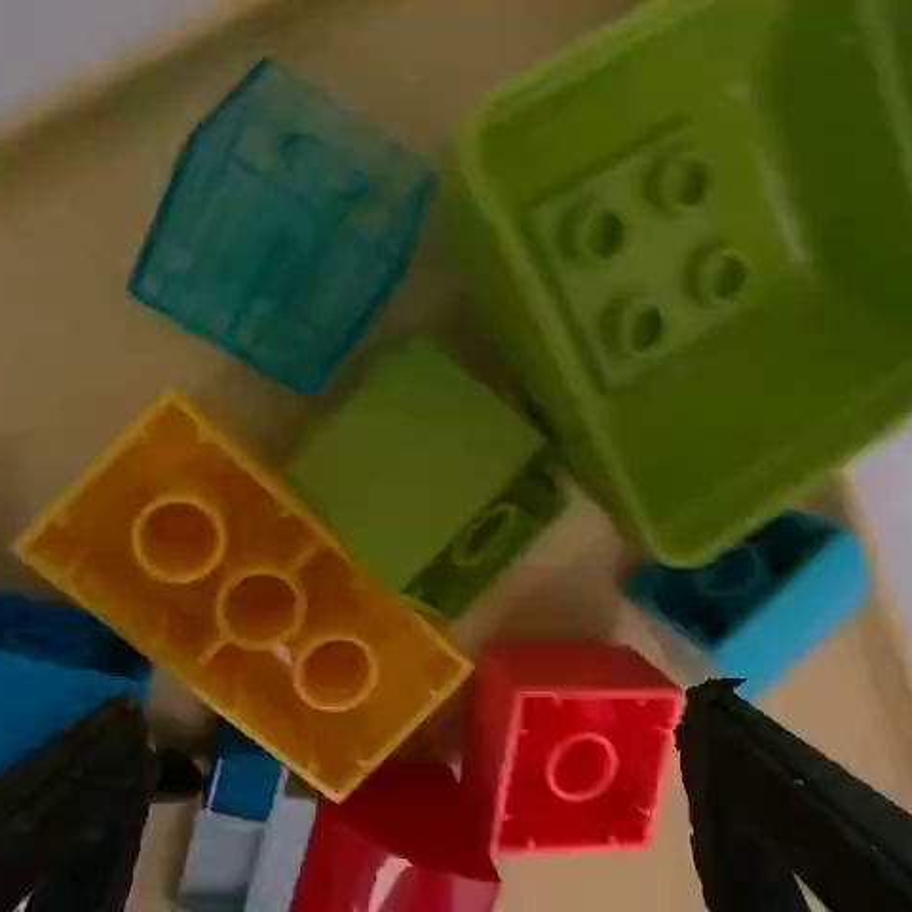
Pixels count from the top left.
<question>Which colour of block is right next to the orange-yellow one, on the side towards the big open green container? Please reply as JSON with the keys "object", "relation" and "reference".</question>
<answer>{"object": "green block", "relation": "next to", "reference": "orange-yellow block"}</answer>
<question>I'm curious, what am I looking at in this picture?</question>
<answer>It's a dim close-up view of colourful plastic toy building blocks scattered about, with the dark fingers of a gripper reaching in from the bottom corners.</answer>
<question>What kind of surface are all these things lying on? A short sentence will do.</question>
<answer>They are lying on a light brown, tan surface with a raised edge, like a tray or shallow box.</answer>
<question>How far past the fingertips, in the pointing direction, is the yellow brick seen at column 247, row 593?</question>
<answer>Along where the gripper points, the separation between its tips and the yellow brick seen at column 247, row 593 is 0.027m.</answer>
